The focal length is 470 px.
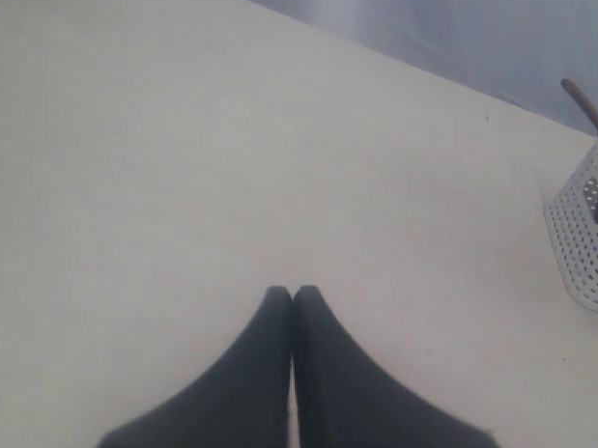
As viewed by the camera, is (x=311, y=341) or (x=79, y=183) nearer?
(x=311, y=341)

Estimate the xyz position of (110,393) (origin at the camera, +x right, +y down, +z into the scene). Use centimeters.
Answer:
(-9.1, 8.1, 23.4)

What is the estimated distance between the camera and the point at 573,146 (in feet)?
2.069

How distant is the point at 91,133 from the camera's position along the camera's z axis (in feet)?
1.160

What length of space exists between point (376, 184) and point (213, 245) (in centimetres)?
17.4

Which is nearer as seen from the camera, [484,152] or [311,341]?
[311,341]

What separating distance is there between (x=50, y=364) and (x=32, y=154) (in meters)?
0.157

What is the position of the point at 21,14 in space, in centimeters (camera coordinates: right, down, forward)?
(-25.8, -19.6, 43.7)

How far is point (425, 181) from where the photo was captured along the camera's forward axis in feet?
1.495

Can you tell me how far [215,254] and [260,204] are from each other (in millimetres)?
63

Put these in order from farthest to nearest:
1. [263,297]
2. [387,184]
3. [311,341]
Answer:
[387,184]
[263,297]
[311,341]

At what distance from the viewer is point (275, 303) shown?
0.108 m

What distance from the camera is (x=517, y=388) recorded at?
1.029ft

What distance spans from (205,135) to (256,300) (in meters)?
0.167

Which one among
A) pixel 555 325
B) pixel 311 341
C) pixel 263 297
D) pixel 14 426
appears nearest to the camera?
pixel 311 341

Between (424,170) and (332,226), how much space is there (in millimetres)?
154

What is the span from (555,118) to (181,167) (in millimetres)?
624

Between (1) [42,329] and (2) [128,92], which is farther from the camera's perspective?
(2) [128,92]

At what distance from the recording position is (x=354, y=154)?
44.9cm

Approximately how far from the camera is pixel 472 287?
368 mm

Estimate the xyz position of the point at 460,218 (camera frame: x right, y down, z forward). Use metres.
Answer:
(0.145, -0.005, 0.429)

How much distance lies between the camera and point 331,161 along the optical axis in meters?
0.428

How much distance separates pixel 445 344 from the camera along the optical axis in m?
0.319
